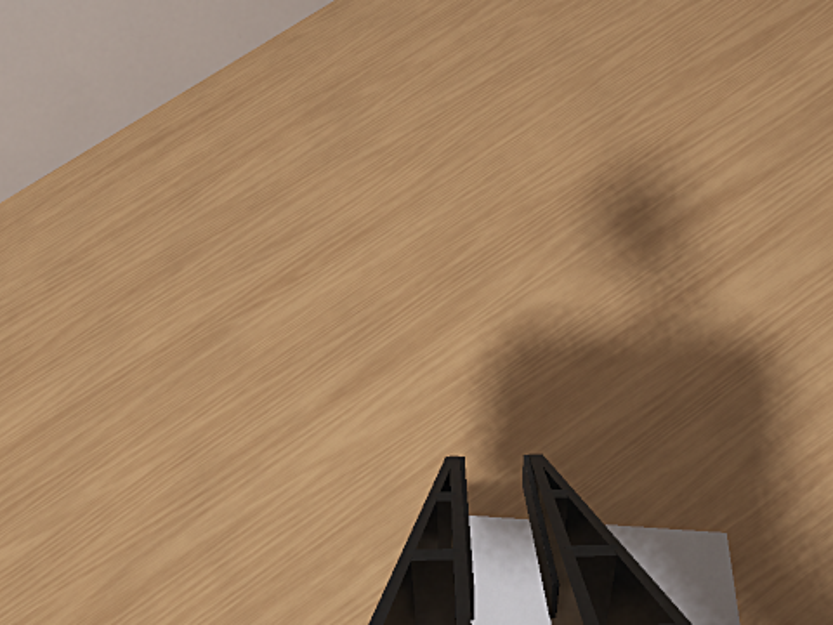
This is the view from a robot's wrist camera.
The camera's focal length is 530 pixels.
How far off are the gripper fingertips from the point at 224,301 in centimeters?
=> 28.5 centimetres
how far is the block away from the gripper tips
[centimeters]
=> 12.2 centimetres
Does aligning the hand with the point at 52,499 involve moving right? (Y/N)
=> N
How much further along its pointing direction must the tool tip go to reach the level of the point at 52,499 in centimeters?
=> 14.7 centimetres
